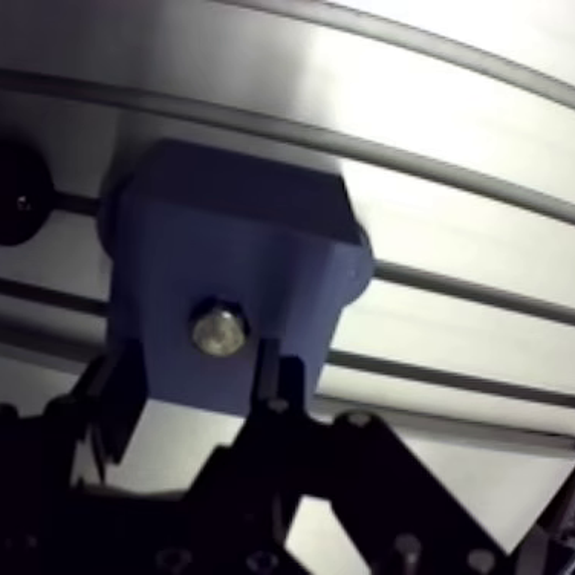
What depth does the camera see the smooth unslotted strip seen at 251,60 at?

0.213 meters

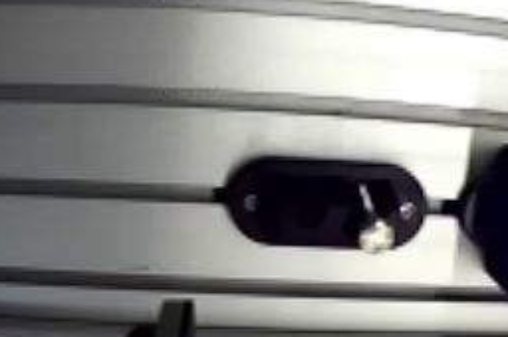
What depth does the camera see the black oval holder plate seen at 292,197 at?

0.387 meters

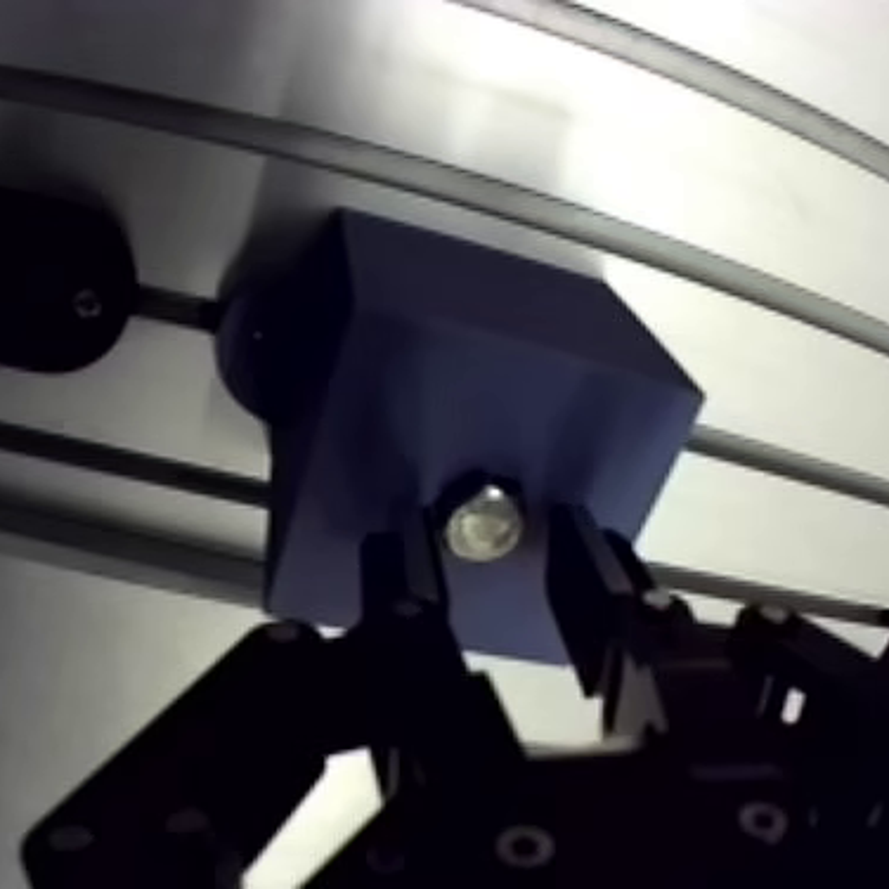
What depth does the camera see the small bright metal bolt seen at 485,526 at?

0.183 meters

